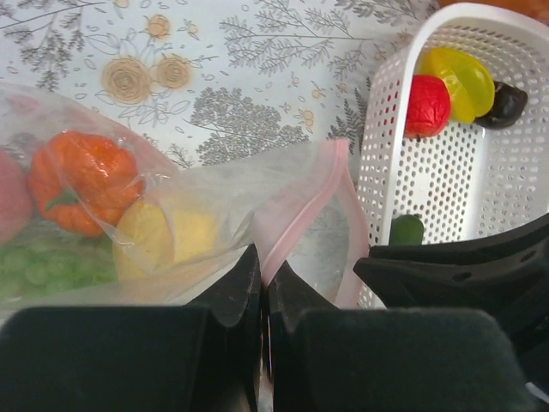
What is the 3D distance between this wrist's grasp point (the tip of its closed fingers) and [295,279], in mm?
52

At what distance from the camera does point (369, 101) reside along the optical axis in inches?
14.42

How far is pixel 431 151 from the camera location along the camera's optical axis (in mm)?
418

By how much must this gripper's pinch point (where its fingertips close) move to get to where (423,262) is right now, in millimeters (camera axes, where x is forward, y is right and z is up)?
(69, 103, -17)

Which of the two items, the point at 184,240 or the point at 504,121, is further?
the point at 504,121

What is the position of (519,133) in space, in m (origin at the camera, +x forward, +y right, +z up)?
(0.414, 0.313, 0.094)

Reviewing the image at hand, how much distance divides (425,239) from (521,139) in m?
0.166

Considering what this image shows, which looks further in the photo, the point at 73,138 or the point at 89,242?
the point at 89,242

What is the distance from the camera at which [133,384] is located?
29mm

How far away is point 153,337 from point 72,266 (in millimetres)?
290

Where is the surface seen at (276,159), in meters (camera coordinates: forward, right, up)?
(0.350, 0.009, 0.052)

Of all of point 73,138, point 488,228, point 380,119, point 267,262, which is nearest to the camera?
point 267,262

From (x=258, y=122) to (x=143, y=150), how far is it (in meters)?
0.115

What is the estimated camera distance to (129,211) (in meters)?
0.273

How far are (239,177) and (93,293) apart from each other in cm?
16.5

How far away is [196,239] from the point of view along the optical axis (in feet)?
0.997

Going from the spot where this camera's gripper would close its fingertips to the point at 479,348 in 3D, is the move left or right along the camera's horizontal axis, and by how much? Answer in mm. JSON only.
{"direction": "right", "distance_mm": 21}

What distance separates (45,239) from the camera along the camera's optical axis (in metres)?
0.273

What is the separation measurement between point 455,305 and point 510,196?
322mm

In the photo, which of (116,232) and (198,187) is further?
(198,187)

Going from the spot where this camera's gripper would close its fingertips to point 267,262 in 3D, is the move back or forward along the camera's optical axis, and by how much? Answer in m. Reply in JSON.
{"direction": "back", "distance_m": 0.035}

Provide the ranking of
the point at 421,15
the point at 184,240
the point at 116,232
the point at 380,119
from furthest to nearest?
the point at 421,15 > the point at 380,119 > the point at 184,240 > the point at 116,232

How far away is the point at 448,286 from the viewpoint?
17.6 cm

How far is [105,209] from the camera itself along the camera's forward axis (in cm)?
26.5

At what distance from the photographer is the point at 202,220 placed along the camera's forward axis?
0.304 m

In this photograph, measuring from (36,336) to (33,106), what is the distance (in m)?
0.308

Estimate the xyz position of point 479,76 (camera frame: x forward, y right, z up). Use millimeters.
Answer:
(352, 224, 140)
